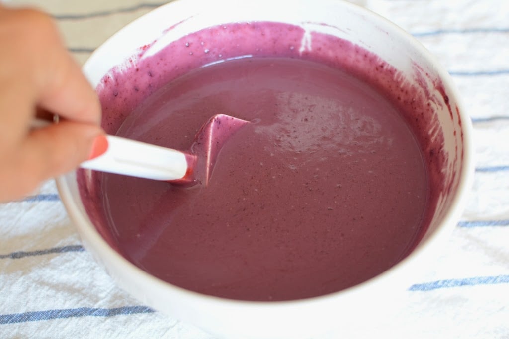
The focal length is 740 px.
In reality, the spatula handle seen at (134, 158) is 1.9cm wide.
